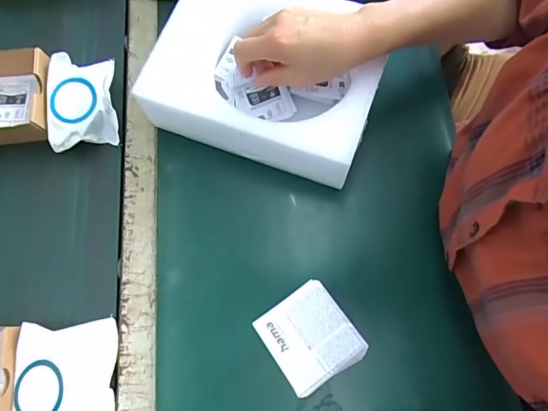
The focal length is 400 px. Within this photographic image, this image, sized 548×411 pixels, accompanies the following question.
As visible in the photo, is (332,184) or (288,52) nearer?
(288,52)

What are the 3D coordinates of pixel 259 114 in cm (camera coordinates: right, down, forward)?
(-1.6, -10.3, 44.9)

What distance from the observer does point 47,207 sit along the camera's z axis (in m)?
0.521

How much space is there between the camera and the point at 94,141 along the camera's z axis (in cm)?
47.4

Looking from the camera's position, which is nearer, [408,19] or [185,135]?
[408,19]

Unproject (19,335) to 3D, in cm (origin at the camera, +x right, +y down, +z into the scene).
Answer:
(-24.4, 12.4, 39.6)

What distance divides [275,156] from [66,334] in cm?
27.3

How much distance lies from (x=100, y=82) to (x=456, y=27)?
1.291ft

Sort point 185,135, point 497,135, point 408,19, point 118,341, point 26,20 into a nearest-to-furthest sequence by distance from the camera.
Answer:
point 497,135, point 408,19, point 118,341, point 185,135, point 26,20

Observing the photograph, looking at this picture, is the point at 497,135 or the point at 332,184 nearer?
the point at 497,135

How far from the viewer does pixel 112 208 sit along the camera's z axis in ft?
1.715

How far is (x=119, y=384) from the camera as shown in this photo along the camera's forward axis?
1.350 feet

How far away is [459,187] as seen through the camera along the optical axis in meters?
0.370

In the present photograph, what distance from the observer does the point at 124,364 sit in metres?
0.416

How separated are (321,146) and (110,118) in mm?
256

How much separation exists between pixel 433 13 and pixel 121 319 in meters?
0.435

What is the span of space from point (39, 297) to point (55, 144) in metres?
0.216

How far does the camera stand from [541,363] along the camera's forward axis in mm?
245

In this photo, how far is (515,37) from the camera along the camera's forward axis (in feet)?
1.351

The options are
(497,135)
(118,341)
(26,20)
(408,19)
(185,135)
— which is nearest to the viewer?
(497,135)

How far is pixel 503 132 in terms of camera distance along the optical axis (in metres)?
0.295

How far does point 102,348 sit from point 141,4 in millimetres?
420

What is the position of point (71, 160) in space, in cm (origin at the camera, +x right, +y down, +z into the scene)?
(-24.8, -5.6, 49.5)
